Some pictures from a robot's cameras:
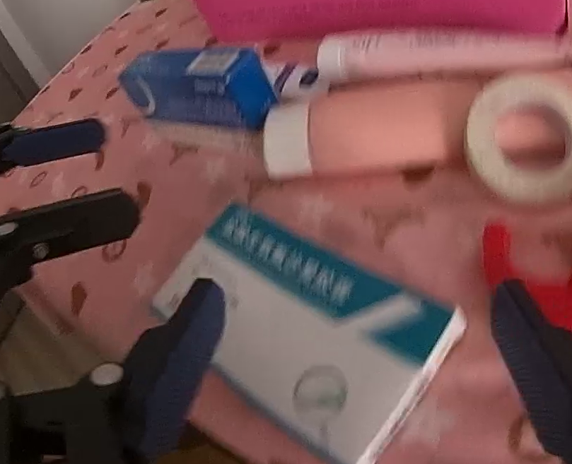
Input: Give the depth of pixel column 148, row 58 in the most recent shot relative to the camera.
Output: 250mm
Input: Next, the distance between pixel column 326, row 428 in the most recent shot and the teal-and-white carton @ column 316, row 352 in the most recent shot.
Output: 28mm
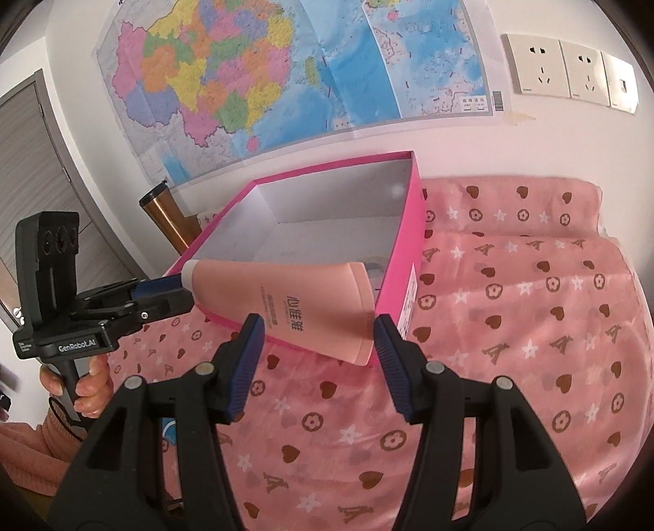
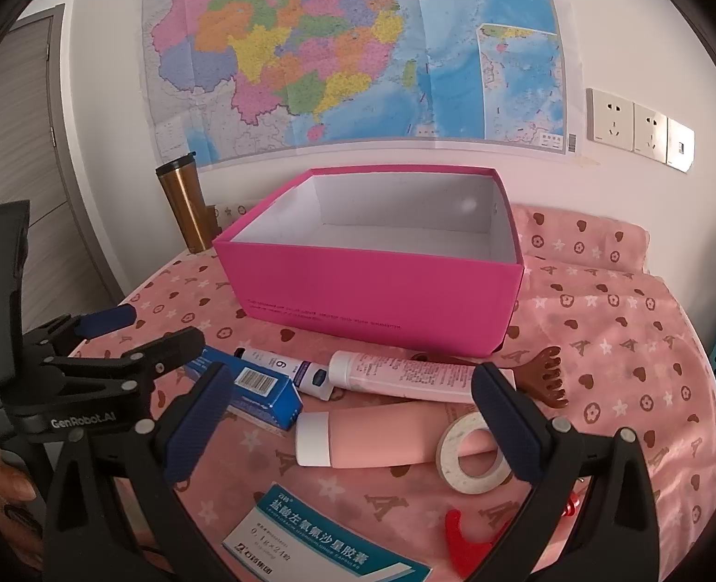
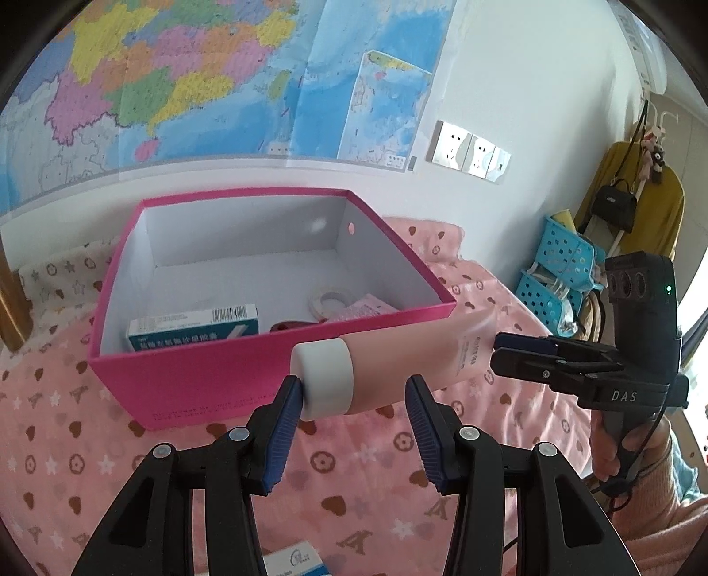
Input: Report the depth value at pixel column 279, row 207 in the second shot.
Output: 467mm
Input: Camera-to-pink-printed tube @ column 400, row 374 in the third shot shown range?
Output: 202mm
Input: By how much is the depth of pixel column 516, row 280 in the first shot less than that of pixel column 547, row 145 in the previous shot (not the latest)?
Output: 212mm
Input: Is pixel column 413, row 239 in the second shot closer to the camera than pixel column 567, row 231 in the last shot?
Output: yes
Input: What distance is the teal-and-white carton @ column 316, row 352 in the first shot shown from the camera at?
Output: 149mm
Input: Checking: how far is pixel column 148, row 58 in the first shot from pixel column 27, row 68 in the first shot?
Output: 1374mm
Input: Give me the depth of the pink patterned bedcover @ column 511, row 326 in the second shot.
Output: 185mm
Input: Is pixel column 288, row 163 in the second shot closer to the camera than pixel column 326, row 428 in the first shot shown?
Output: no
